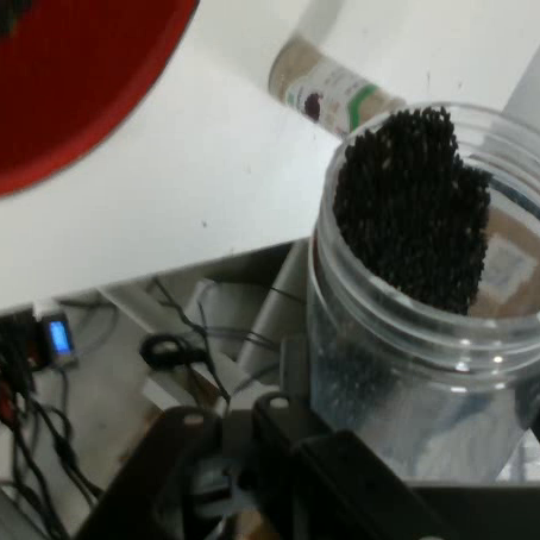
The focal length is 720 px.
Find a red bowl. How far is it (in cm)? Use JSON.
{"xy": [6, 118], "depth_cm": 23.8}
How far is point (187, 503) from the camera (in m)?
0.129
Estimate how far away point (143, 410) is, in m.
1.745
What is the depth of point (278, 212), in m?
0.529
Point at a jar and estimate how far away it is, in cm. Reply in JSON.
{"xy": [439, 389], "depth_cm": 15.1}
